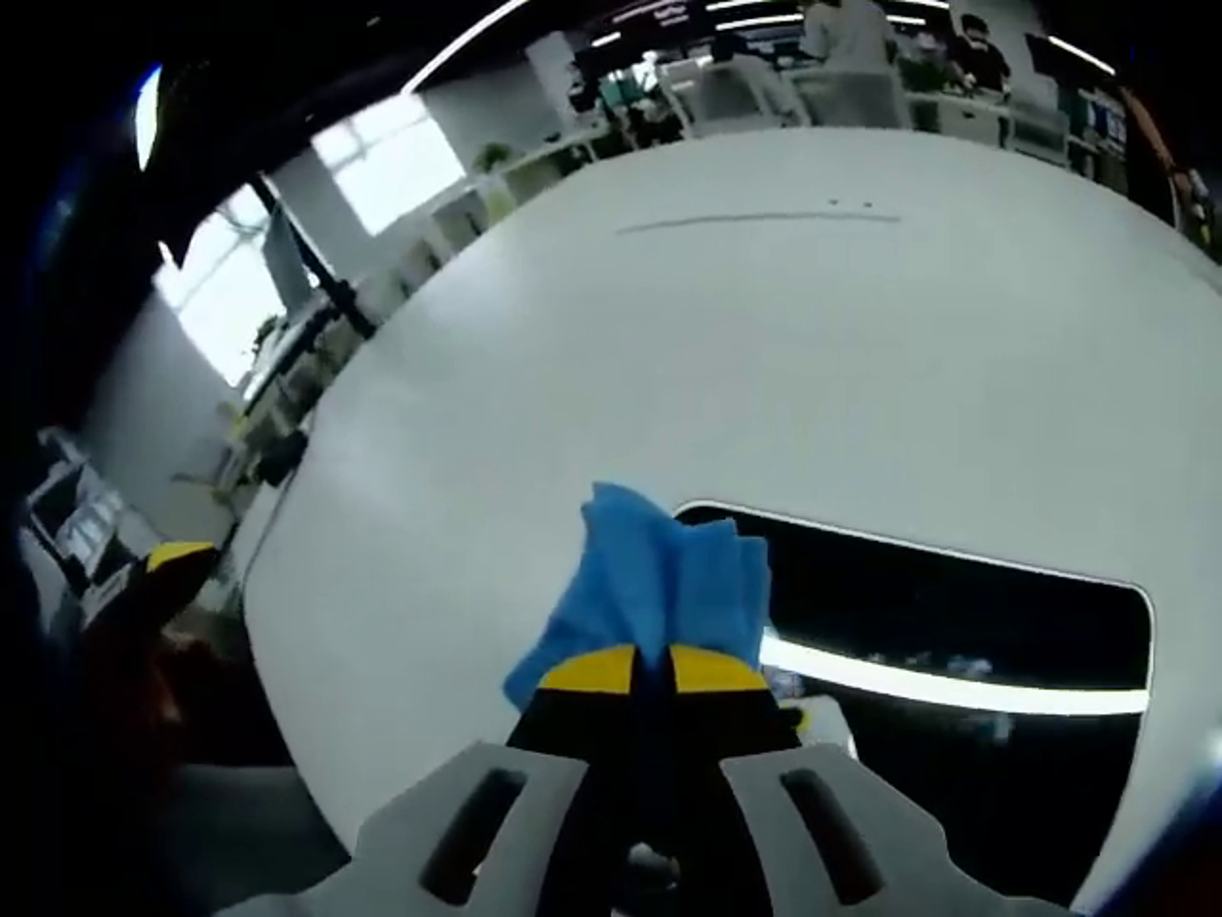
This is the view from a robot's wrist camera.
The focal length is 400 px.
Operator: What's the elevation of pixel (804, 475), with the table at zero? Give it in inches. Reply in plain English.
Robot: It's 0.0 inches up.
